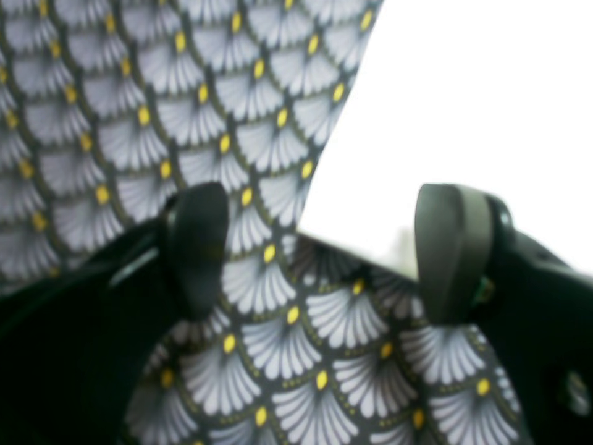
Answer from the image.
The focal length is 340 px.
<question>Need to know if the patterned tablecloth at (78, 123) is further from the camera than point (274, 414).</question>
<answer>Yes.</answer>
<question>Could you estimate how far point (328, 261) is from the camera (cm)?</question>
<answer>The depth is 13.7 centimeters.</answer>
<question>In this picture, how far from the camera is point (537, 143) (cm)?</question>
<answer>I'd say 13.4 centimeters.</answer>
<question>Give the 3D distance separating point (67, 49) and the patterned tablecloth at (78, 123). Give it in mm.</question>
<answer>Close to 41 millimeters.</answer>
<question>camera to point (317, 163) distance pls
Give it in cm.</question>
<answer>About 14.7 centimeters.</answer>
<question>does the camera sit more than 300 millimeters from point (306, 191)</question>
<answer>No.</answer>
